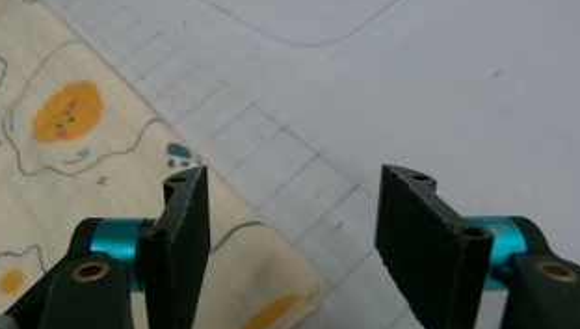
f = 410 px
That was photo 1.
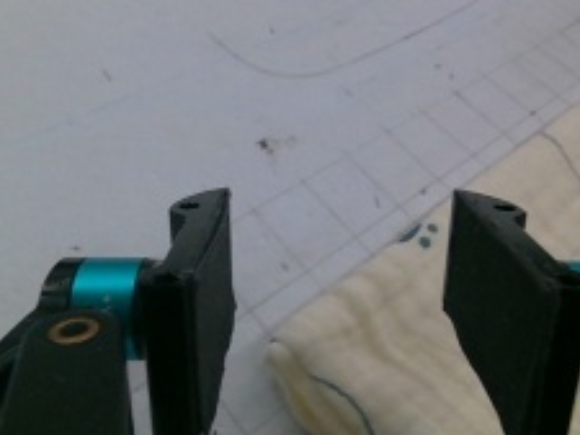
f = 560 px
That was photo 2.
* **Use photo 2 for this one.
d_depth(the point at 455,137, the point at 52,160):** 0.04 metres
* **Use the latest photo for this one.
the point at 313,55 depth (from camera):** 0.21 metres
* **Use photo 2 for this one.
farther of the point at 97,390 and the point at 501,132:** the point at 501,132
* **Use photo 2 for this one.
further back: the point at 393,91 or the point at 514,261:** the point at 393,91
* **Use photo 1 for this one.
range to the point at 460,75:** 0.17 metres
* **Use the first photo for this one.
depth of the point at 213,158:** 0.16 metres
